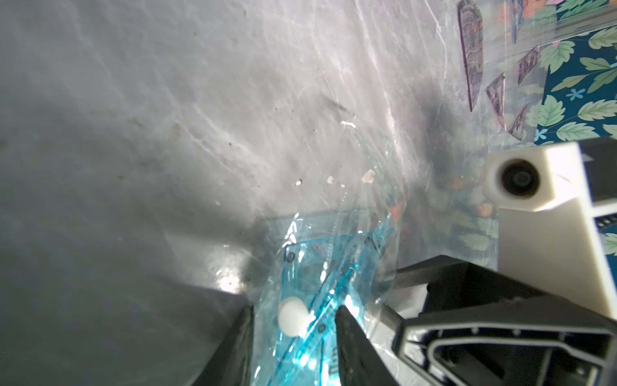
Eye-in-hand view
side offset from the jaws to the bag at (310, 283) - Right 0.006 m.
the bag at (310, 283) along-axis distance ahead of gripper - 0.018 m.
